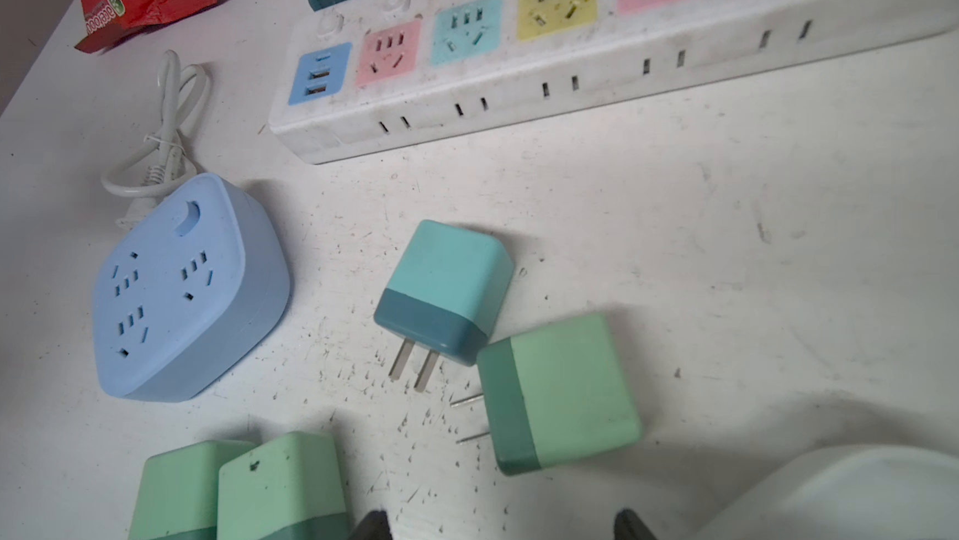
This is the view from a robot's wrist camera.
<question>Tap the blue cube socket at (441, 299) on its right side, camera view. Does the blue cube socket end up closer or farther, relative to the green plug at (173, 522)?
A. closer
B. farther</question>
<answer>A. closer</answer>
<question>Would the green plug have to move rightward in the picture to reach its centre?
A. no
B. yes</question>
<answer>B. yes</answer>
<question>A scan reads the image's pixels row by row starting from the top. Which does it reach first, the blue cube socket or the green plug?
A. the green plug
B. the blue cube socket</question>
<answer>B. the blue cube socket</answer>
